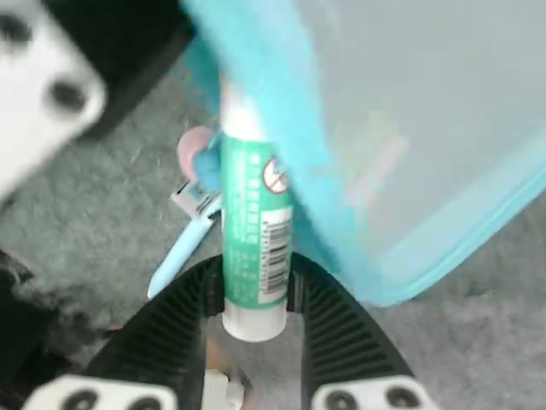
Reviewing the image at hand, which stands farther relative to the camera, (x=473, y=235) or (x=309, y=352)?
(x=473, y=235)

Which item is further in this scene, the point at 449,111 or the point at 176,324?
the point at 449,111

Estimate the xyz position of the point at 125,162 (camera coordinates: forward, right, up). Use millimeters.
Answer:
(211, -78, 21)

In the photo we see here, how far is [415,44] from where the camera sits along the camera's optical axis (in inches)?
7.15

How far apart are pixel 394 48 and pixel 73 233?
0.20m

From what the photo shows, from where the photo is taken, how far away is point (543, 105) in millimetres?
196

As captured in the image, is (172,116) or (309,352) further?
(172,116)

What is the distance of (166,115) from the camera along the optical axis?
0.656 ft

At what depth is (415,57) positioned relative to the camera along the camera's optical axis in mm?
184

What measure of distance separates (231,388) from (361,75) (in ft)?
0.73

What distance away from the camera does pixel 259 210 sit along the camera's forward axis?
107 mm

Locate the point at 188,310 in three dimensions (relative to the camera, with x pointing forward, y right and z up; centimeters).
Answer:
(10.2, -2.1, -2.9)

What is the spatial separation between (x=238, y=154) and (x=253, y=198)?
0.01 meters

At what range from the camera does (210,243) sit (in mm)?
234

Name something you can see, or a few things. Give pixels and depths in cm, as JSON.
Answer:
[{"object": "light blue pen", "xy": [181, 255], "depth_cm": 23.0}, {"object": "green-and-white glue stick", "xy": [254, 231], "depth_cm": 10.9}]

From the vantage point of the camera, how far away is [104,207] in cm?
22.4

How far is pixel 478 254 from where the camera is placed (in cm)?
23.7

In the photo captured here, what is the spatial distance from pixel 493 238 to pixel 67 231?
0.831 feet
